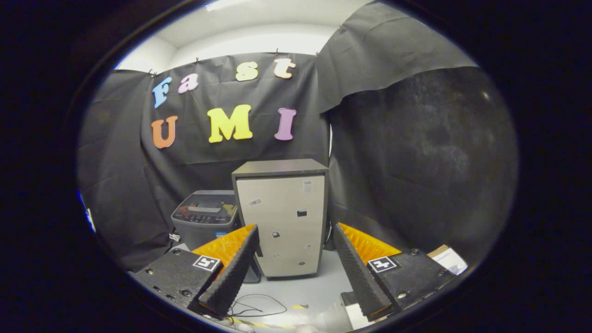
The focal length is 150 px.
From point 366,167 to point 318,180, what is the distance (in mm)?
373

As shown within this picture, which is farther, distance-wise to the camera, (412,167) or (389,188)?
(389,188)

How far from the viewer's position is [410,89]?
0.37 m

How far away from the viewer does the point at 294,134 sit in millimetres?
1191

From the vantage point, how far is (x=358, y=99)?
736 mm

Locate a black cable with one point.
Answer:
[259,307]

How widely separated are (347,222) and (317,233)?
517 millimetres

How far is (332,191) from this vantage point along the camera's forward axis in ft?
4.06

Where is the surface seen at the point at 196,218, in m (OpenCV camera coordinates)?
(-0.508, 0.284, 0.555)

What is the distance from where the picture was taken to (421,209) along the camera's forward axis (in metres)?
0.44

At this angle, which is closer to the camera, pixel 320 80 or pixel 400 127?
pixel 400 127

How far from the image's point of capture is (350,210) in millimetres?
1052

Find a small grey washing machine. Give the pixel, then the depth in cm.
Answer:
(203,217), 57.7 cm

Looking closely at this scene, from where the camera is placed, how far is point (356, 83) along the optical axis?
61.8cm

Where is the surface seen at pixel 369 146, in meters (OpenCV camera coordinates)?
(0.381, -0.136, 0.747)

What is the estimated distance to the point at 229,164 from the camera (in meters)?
1.10

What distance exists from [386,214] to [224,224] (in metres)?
0.80

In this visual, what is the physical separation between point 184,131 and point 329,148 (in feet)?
4.13

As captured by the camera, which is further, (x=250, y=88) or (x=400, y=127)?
(x=250, y=88)
